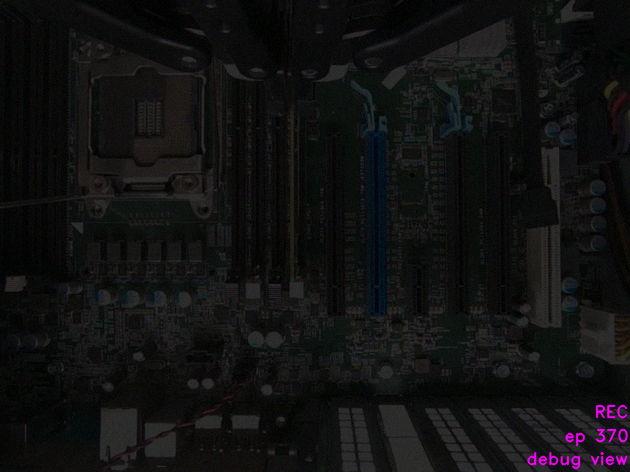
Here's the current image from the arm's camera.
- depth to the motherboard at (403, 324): 195 mm
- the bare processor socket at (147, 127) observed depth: 198 mm
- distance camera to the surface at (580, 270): 195 mm
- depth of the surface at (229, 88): 198 mm
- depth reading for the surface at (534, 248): 187 mm
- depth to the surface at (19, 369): 201 mm
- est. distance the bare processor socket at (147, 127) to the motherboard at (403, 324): 165 mm
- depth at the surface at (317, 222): 198 mm
